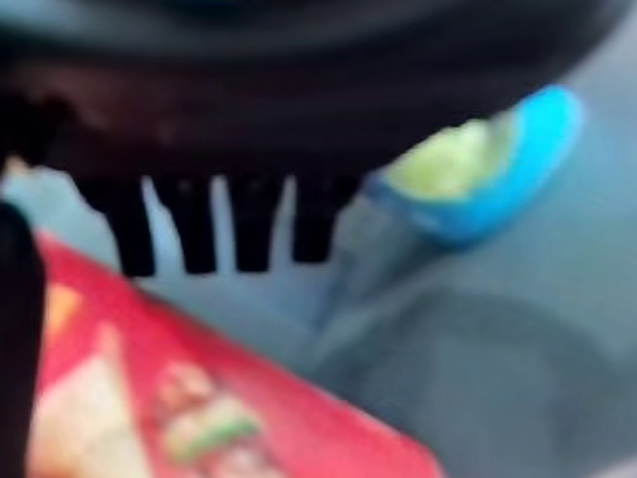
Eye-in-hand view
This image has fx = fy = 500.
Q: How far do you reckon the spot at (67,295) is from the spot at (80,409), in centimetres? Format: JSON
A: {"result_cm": 2.4}
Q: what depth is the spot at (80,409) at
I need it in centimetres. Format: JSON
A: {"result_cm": 9.5}
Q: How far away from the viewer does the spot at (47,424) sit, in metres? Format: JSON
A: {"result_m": 0.093}
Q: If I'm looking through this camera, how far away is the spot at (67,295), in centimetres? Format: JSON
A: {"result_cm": 10.0}
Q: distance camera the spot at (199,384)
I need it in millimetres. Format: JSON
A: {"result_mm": 102}
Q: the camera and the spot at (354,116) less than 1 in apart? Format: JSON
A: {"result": false}
